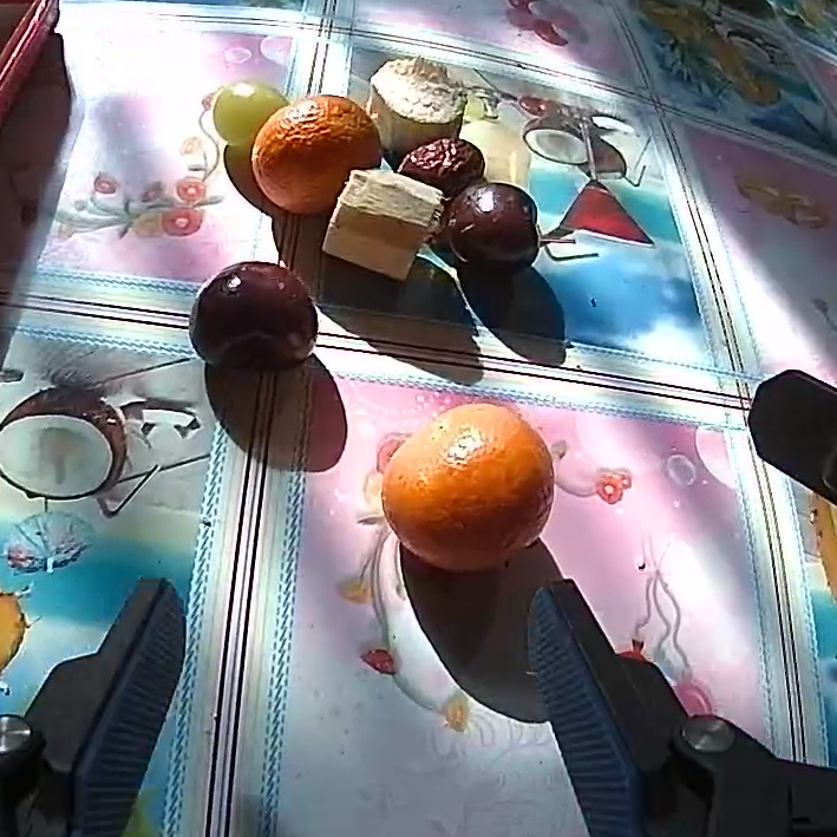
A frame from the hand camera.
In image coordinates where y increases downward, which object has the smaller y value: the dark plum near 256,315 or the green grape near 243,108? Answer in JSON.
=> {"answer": "the green grape"}
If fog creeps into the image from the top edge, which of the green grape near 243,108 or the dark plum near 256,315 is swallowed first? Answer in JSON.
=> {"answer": "the green grape"}
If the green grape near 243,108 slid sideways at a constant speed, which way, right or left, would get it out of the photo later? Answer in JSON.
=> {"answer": "right"}
